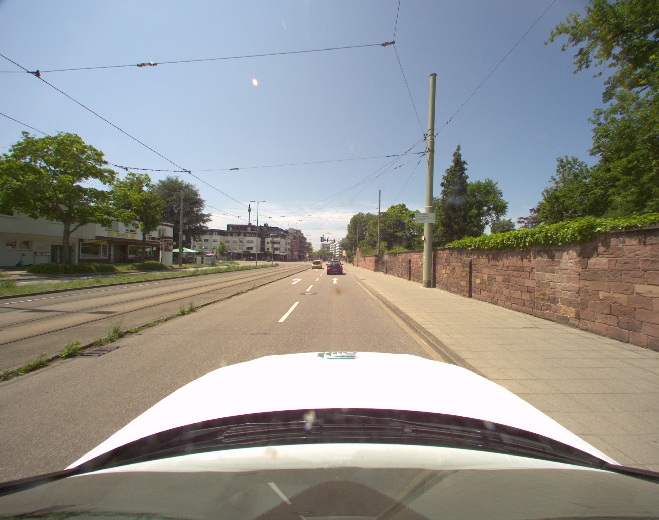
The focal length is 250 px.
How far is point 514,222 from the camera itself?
179ft

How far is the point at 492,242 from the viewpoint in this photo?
743 centimetres

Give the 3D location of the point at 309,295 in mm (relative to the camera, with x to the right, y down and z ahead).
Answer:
(-1016, 1517, 10139)

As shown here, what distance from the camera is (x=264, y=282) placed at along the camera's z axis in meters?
15.8

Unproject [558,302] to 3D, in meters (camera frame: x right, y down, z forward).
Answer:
(4.93, 0.94, 5.41)

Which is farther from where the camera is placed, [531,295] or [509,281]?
[509,281]

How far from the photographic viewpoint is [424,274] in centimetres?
1217

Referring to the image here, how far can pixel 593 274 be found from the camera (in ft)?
15.3

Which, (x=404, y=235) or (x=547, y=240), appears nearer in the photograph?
(x=547, y=240)

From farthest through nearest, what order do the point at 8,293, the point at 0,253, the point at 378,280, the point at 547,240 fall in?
the point at 0,253 → the point at 378,280 → the point at 8,293 → the point at 547,240

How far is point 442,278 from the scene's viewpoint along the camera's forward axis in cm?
1130

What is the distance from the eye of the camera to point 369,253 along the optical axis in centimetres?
3676

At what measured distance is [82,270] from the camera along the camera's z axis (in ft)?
67.0

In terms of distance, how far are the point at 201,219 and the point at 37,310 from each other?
55.4m

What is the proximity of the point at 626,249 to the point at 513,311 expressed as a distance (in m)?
2.73

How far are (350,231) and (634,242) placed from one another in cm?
6162

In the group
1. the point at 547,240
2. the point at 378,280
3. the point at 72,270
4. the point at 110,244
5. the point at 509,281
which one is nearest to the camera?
the point at 547,240

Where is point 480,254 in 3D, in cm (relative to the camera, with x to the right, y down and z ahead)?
(497, -15, 835)

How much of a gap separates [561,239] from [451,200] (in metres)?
19.4

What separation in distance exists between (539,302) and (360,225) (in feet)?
191

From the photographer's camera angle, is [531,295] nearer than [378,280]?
Yes

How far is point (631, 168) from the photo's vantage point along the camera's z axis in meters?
7.77

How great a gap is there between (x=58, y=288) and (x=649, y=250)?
1724 centimetres
